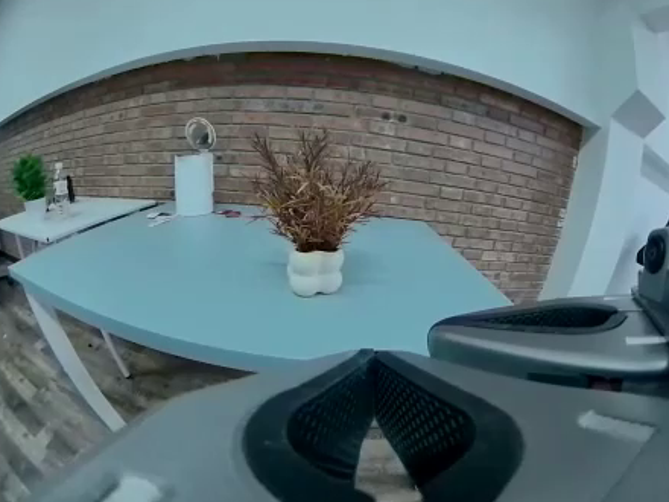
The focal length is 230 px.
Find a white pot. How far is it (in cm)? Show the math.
Position in the image: (313, 273)
Edge pixels: (288, 274), (341, 272)
Size in the image = √((341 − 288)² + (274 − 272)²) = 53 px
Real size ≈ 8.6 cm
Distance from the camera = focal length × real size ÷ size in the image = 230 × 8.6 ÷ 53 = 37.3 cm
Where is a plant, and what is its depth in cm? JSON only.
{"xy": [313, 196], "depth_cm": 30.0}
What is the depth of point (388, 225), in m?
0.864
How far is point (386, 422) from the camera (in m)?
0.091
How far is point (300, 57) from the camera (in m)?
0.767
